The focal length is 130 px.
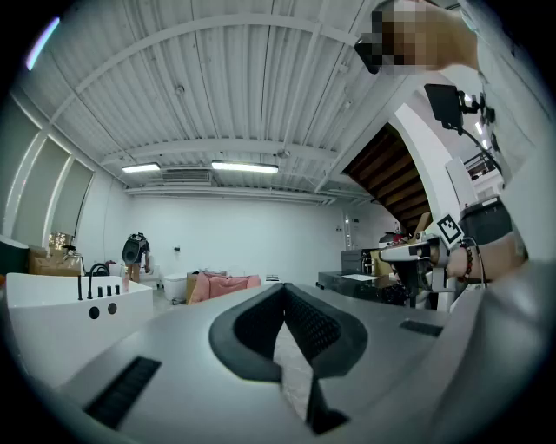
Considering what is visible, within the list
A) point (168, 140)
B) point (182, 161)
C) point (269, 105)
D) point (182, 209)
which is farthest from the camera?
point (182, 209)

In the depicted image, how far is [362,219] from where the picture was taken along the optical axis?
12.095 ft

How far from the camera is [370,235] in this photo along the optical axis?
3568mm

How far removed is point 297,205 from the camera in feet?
11.756

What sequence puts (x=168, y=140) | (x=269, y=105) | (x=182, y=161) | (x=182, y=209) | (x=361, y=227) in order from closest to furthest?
1. (x=269, y=105)
2. (x=168, y=140)
3. (x=182, y=161)
4. (x=182, y=209)
5. (x=361, y=227)

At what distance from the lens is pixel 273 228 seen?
10.843 feet

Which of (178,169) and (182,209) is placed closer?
(178,169)

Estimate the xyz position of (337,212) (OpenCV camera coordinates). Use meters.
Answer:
(1.727, -0.238, 3.717)

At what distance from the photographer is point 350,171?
2.366 metres

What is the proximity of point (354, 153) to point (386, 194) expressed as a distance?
119.5 cm

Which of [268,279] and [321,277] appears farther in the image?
[268,279]

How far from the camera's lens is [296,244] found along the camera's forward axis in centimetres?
327.4

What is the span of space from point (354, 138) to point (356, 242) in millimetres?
2873

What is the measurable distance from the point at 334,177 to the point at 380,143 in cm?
110.9

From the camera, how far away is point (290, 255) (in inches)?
125.18

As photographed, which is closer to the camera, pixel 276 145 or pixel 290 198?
pixel 276 145

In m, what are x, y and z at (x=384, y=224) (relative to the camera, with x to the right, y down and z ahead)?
(3.552, 0.144, 3.753)

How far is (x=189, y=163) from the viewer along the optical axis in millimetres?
2422

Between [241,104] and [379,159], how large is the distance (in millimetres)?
2339

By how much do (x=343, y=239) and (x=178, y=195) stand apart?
4.829 meters

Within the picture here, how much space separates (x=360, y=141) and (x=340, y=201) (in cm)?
241.6

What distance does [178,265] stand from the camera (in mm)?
2686

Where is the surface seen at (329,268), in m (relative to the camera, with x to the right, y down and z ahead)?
(1.325, 1.288, 3.228)
